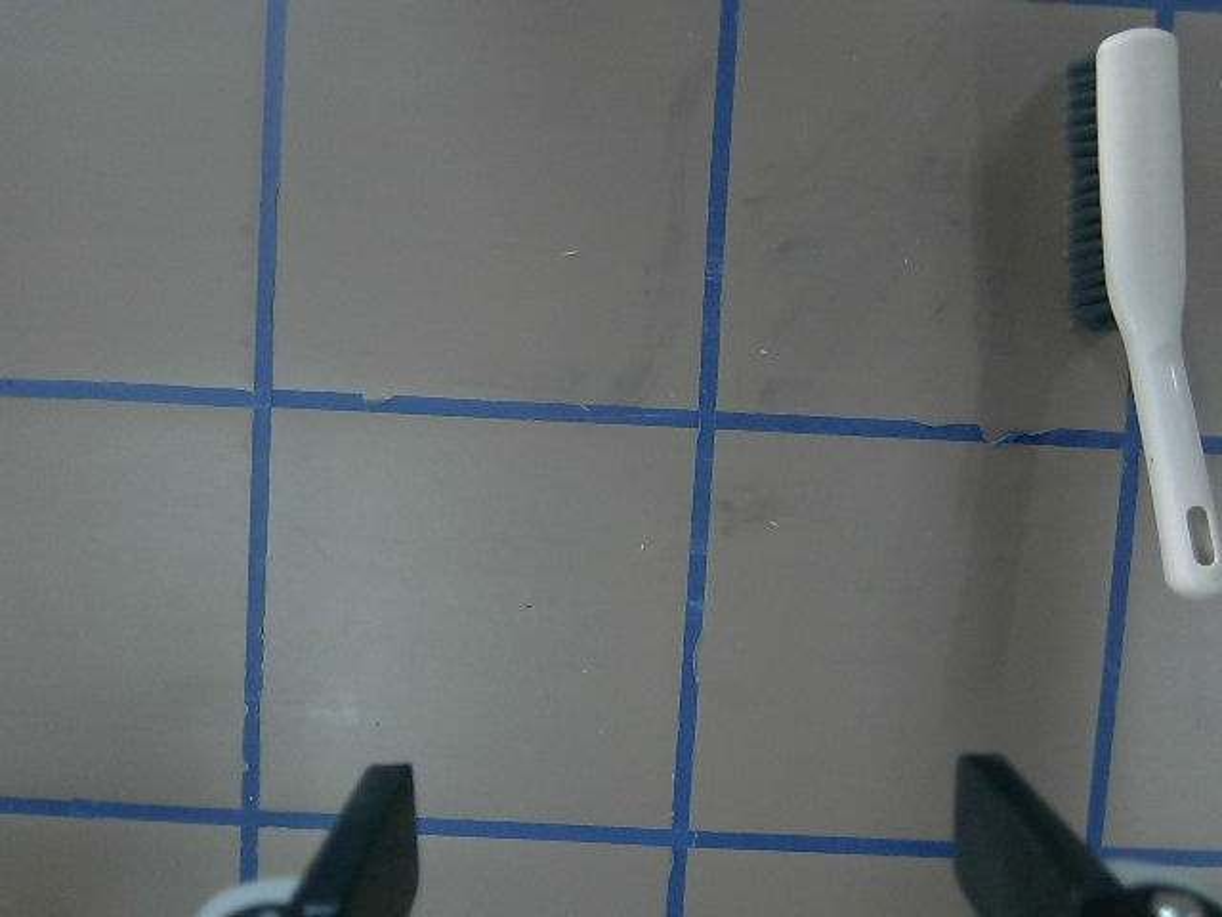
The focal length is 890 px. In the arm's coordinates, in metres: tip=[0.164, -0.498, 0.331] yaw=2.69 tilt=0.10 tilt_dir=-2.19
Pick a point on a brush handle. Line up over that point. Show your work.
Brush handle: at (1180, 491)
Going straight down, the gripper lands at: (633, 565)
Offset right in the picture ≈ 0.256 m
Offset up in the picture ≈ 0.036 m
Picture right, in the arm's axes = (cos(yaw), sin(yaw)) = (cos(2.69), sin(2.69)) = (-0.900, 0.436)
Picture up, in the arm's axes = (-sin(yaw), cos(yaw)) = (-0.436, -0.900)
Move = offset right × picture right + offset up × picture up = 0.256 × (-0.900, 0.436) + 0.036 × (-0.436, -0.900) = (-0.246, 0.079) m
New position = tip + move = (0.164, -0.498) + (-0.246, 0.079) = (-0.082, -0.419) m
Distance to move = √((-0.246)² + 0.079²) = 0.258 m
Already lined up (within 0.02 m)? 0.258 ≥ 0.02, so no
